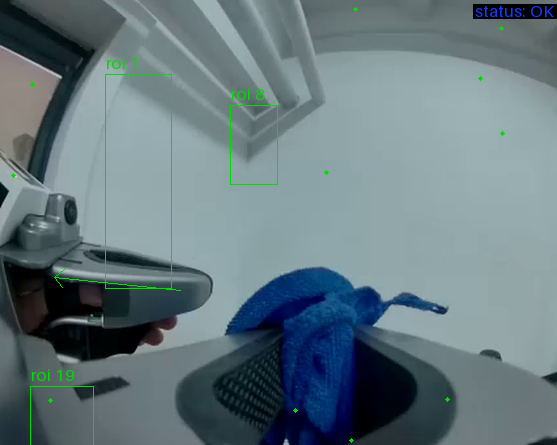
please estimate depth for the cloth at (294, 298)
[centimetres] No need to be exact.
9 centimetres

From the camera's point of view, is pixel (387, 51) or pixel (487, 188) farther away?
Pixel (387, 51)

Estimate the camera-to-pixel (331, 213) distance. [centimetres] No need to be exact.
110 centimetres

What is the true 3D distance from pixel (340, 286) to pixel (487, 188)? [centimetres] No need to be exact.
140 centimetres

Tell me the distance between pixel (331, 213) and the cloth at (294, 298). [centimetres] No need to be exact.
105 centimetres

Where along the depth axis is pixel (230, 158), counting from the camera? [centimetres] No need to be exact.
128 centimetres

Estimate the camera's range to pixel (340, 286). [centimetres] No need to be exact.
9 centimetres

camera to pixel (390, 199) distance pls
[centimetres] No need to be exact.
99 centimetres

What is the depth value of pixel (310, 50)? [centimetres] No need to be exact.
86 centimetres

